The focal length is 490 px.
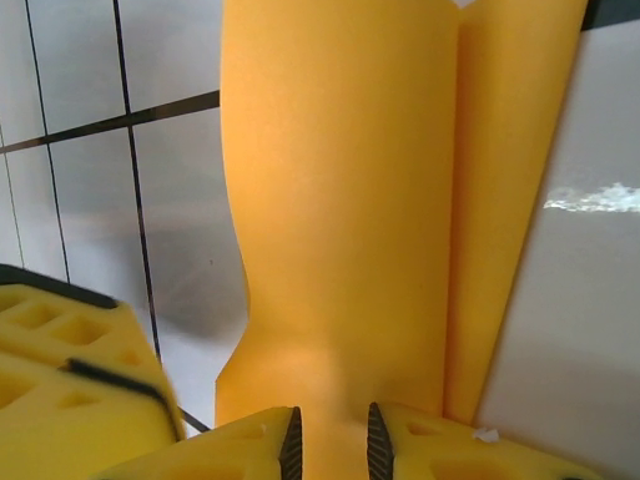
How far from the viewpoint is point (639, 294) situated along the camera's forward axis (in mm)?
60

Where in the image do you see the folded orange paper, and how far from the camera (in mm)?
(339, 193), 82 mm

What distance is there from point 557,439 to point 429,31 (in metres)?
0.062

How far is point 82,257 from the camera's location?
0.731 ft

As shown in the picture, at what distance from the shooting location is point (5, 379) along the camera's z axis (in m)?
0.088

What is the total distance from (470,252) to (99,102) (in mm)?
155

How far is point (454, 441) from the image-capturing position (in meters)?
0.072

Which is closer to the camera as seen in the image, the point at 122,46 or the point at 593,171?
the point at 593,171

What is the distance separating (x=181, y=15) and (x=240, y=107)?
0.054 metres

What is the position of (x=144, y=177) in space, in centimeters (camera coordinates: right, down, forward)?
(-5.7, -2.0, 16.1)

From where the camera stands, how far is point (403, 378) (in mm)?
86

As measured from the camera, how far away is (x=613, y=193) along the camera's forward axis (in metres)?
0.061

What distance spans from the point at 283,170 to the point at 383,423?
0.153 ft

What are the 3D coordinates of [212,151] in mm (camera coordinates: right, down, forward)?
(-28, -23, 127)

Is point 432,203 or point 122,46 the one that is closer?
point 432,203

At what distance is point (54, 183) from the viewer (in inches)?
9.44

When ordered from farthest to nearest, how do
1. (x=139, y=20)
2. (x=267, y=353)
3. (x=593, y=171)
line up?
1. (x=139, y=20)
2. (x=267, y=353)
3. (x=593, y=171)

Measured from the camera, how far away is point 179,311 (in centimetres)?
15.8
